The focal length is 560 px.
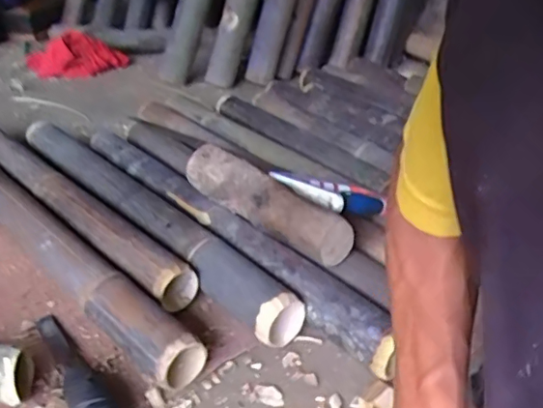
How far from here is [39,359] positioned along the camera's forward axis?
56.5 centimetres

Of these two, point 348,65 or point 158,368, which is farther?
point 348,65

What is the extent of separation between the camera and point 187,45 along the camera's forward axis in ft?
3.974

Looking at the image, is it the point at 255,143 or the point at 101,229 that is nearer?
the point at 101,229

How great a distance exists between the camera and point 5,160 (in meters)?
0.918

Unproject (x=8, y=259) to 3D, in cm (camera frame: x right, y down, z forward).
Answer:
(-34.3, 7.2, 72.5)

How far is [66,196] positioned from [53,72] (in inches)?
39.58

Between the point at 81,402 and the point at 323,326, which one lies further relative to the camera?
the point at 323,326

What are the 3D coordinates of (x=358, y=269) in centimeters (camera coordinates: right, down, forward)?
(10.3, 7.7, 65.3)

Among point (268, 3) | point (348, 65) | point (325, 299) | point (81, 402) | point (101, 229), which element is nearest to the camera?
point (81, 402)

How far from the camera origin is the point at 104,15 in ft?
4.684

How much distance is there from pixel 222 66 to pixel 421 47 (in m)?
0.509

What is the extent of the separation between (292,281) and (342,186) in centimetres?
18.4

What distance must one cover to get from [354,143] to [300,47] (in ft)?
1.418

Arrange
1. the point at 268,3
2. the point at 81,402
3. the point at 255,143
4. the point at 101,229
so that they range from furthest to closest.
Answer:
1. the point at 268,3
2. the point at 255,143
3. the point at 101,229
4. the point at 81,402

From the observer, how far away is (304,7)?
121.3 cm

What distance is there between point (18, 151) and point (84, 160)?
0.459 feet

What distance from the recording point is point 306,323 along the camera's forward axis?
61.9 centimetres

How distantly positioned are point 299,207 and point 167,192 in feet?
0.793

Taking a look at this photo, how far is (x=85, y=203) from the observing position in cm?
76.1

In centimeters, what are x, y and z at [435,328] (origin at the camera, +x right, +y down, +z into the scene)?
(10.0, 7.6, 34.0)

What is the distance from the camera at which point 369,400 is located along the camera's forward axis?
0.545 meters

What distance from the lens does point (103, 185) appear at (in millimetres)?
822
